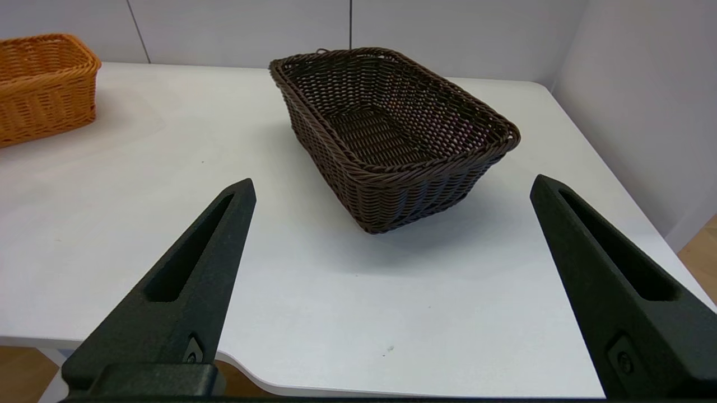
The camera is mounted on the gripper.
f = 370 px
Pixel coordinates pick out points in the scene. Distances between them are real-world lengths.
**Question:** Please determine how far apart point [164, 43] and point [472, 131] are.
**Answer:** Looks like 0.641 m.

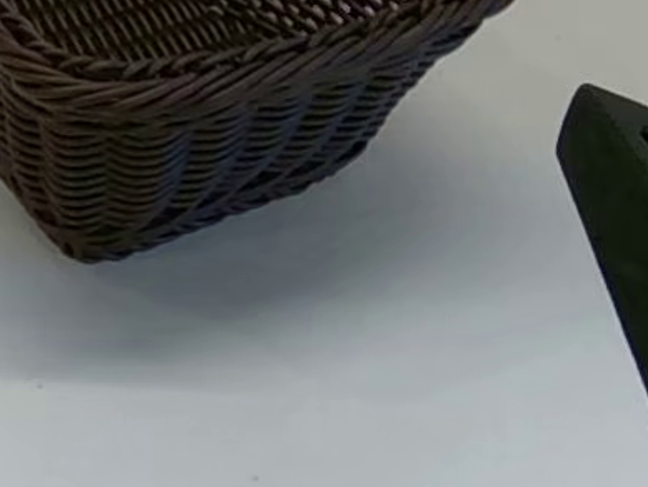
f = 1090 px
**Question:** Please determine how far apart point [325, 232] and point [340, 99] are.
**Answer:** Looks like 0.077 m.

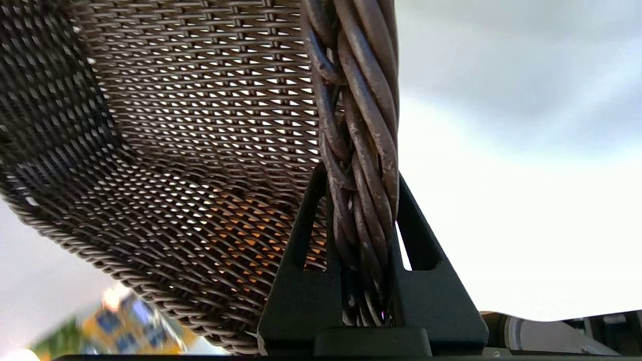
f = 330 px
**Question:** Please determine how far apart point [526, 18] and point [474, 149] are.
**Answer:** Looks like 0.101 m.

